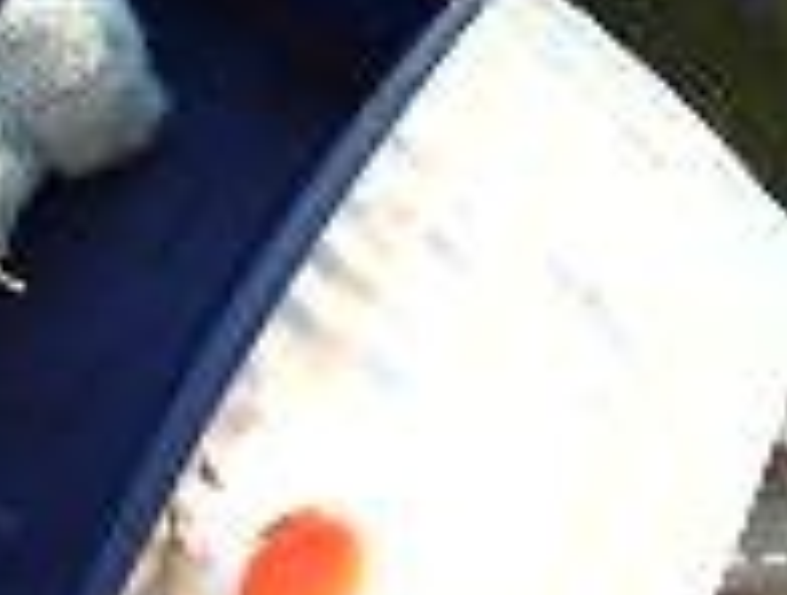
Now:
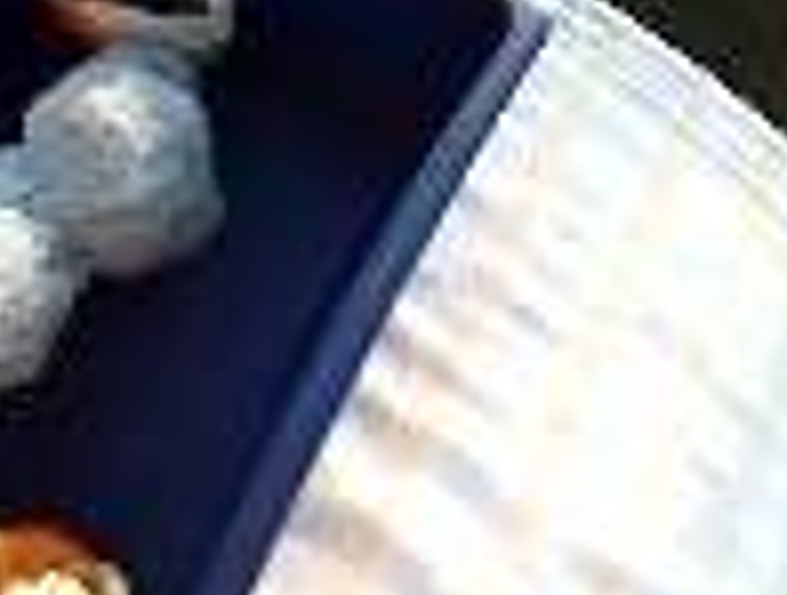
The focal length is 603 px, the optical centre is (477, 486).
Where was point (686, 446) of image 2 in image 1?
[579, 377]
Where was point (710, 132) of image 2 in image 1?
[619, 101]
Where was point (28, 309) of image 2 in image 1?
[3, 195]
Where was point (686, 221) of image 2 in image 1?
[593, 178]
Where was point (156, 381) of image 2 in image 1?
[103, 280]
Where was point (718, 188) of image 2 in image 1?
[625, 153]
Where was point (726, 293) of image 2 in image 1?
[624, 246]
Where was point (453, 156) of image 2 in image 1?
[393, 99]
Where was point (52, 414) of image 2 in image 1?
[2, 304]
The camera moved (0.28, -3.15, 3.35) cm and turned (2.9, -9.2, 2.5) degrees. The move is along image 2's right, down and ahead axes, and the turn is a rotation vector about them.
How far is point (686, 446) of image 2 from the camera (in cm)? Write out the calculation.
Match in image 1: (579, 377)
Lens distortion: small
With the camera's turn undone = (579, 377) rotated by (-2.9, 9.2, -2.5) degrees = (677, 398)
Shift in y = 398 - 446 = -48 px
Pixels from centre = 398 - 486 = -88 px
Depth = (focal length * move down - pixels from centre * move ahead) / shift = (603 * (-3.15) - (-88) * 3.35) / (-48) = (-1899.45 - (-294.8)) / (-48) = -1604.65 / (-48) = 33.4 cm
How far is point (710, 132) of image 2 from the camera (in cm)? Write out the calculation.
Match in image 1: (619, 101)
Lens distortion: too large to triangulate
Depth by eye ≈ 32.4 cm
